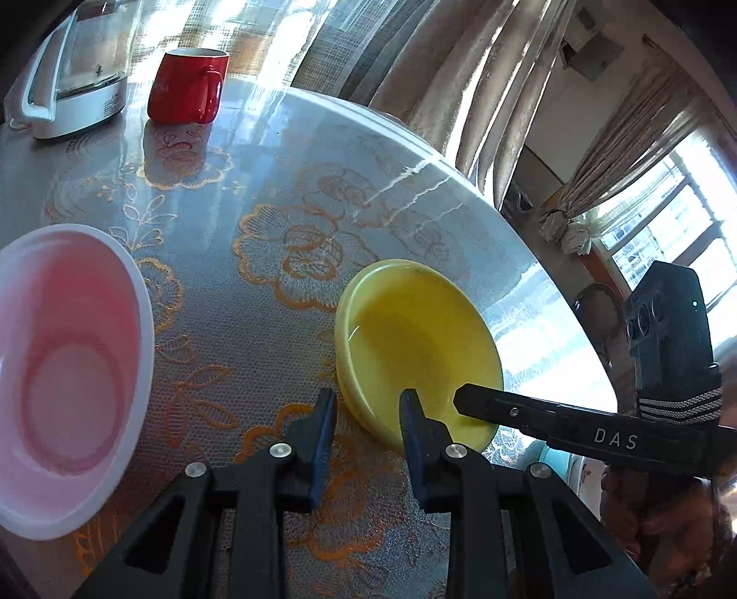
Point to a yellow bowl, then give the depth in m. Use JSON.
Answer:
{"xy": [415, 341], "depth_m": 0.185}

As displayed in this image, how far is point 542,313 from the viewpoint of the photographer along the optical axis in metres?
0.388

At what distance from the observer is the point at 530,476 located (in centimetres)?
6.2

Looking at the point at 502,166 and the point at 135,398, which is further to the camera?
the point at 502,166

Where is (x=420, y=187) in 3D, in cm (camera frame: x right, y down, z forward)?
(8.3, -20.1, 38.8)

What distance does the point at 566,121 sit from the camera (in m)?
1.337

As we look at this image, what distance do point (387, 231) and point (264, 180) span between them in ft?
0.417

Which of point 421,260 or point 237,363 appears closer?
point 237,363

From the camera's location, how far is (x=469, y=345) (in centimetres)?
18.2

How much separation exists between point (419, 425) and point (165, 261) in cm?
16.1

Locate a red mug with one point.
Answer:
(188, 88)

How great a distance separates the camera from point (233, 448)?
0.110 m

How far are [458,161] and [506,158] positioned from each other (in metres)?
0.479

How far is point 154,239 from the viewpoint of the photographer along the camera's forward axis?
0.448 feet

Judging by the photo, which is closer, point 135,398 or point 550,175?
point 135,398

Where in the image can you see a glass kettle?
(78, 69)

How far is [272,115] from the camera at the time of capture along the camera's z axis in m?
0.305

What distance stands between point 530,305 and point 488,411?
0.993ft

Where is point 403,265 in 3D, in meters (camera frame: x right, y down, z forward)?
(0.022, -0.032, 0.162)

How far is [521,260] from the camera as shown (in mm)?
466
